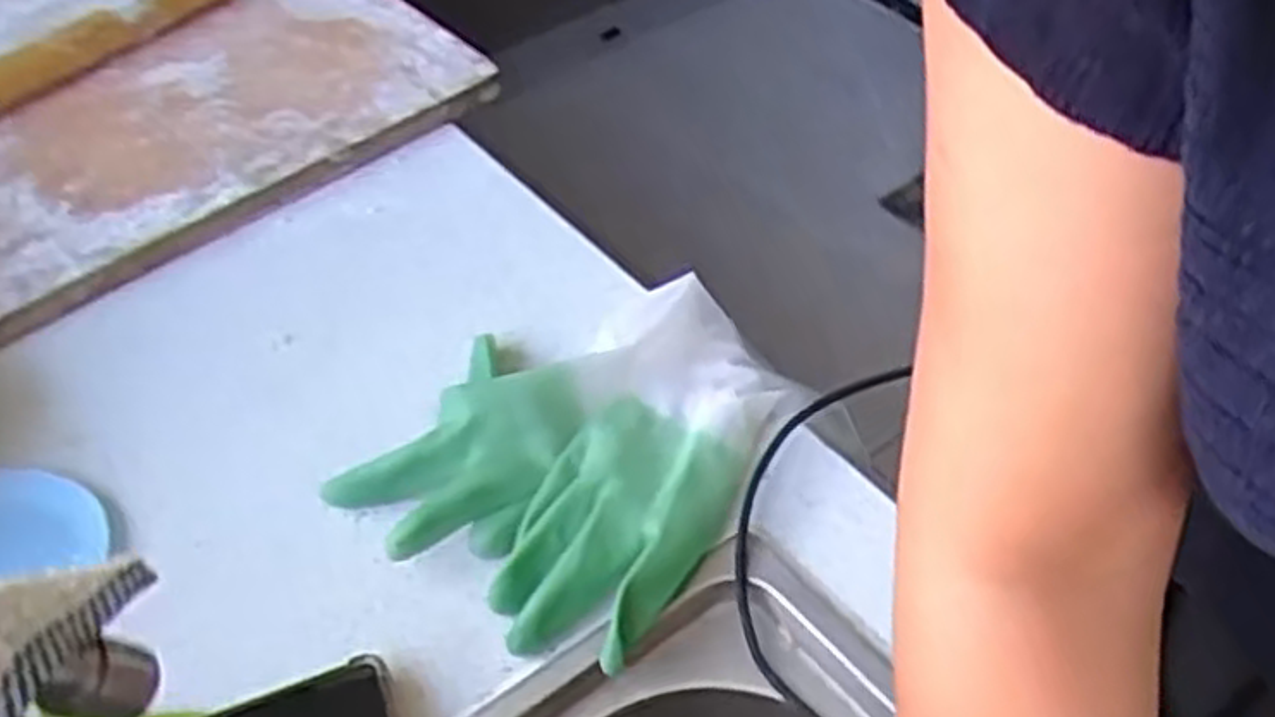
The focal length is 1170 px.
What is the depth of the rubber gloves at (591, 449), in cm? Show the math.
Endpoints: (731, 322), (489, 605)
Real size: about 18.5 cm
Size in the image = sqrt((731 - 489)^2 + (605 - 322)^2) = 372 px
Distance from the camera = focal length * real size / size in the image = 1170 * 18.5 / 372 = 58.2 cm
